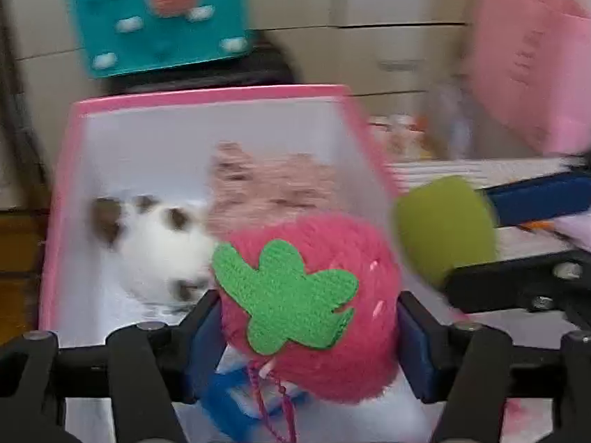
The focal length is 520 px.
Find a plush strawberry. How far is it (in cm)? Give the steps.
Pixel: (311, 290)
Edges: (298, 219), (327, 400)
Size in pixels = sqrt((327 - 298)^2 + (400 - 219)^2) = 183 px
Real size ≈ 5.3 cm
Distance = focal length * real size / size in pixels = 520 * 5.3 / 183 = 15.1 cm
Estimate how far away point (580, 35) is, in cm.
75.0
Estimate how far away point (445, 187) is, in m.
0.192
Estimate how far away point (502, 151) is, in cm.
106.9
